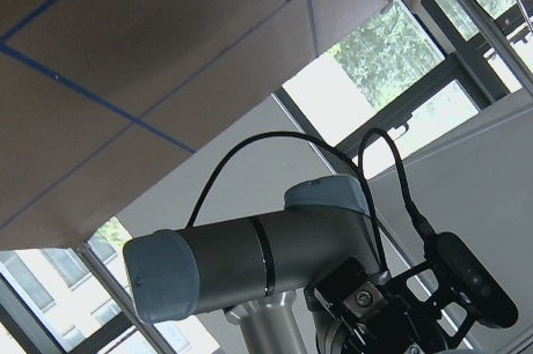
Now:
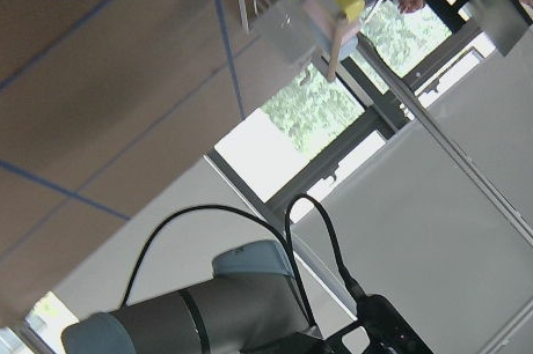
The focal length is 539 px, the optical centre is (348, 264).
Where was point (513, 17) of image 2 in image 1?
out of view
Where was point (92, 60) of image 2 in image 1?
out of view
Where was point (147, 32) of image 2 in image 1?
out of view
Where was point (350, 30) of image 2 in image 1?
out of view
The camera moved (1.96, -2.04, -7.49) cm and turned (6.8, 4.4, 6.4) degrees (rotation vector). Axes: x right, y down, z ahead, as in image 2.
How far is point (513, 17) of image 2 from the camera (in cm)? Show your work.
In image 1: out of view, so can't triangulate
Depth ≈ 104.4 cm
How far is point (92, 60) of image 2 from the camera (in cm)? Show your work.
In image 1: out of view, so can't triangulate
Depth ≈ 70.9 cm
